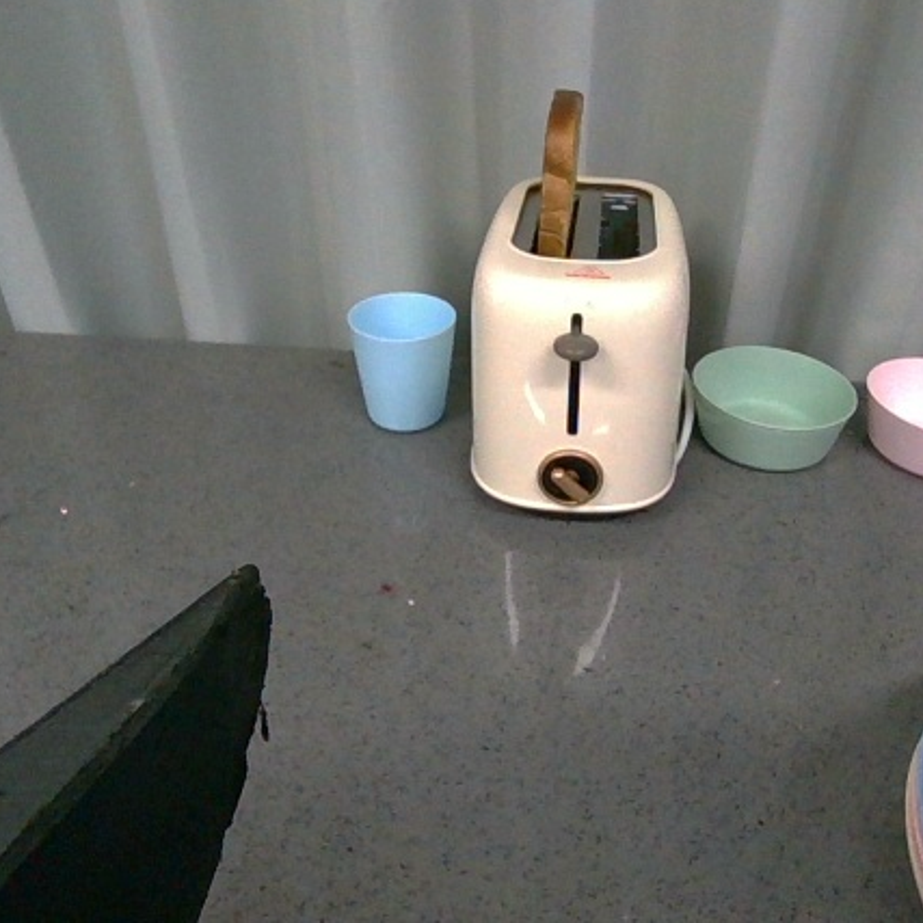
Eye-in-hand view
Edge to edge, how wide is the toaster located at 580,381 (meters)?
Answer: 0.123
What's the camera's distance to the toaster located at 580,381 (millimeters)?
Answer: 490
